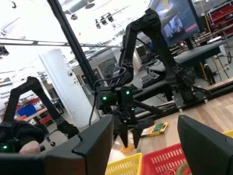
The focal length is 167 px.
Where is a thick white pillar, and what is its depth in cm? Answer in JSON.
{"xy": [60, 81], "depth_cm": 388.9}
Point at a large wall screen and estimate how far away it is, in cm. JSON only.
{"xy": [174, 20], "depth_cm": 114.2}
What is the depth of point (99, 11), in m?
4.189
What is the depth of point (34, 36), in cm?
346.1
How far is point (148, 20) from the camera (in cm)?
60.4
